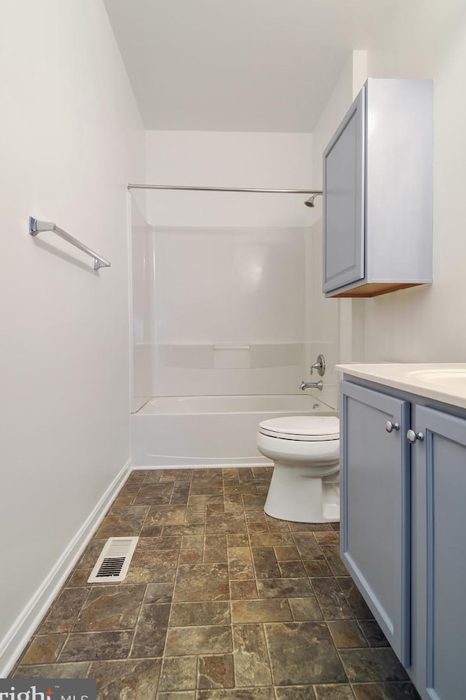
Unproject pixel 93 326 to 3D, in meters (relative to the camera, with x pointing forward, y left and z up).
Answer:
(1.75, 0.65, 0.11)

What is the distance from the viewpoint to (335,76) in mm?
2458

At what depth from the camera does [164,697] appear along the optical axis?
941 millimetres

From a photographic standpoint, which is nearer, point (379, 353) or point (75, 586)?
point (75, 586)

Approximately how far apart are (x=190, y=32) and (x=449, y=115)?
4.90ft

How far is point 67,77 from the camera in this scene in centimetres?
141

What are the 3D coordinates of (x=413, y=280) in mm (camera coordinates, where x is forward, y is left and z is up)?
(1551, -728, 283)

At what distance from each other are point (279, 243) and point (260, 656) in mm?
2930

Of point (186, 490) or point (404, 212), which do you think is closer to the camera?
point (404, 212)

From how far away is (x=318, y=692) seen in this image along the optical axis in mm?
964

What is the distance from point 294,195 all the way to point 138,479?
2601 mm

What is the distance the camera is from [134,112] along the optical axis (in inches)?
105

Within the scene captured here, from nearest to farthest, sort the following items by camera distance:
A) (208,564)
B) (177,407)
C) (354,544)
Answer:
(354,544) → (208,564) → (177,407)

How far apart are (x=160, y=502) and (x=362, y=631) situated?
1158mm

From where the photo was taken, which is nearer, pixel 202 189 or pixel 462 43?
pixel 462 43

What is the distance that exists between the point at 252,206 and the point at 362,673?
3.13m

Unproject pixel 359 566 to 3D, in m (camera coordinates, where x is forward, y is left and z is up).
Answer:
(1.13, -0.37, -0.63)

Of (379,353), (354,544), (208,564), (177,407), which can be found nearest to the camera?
(354,544)

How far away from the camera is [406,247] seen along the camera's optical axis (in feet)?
5.09

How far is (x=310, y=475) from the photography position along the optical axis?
1.85 m

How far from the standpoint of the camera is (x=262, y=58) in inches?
89.2

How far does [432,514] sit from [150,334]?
8.92ft

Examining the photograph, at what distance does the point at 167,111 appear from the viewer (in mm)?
2833
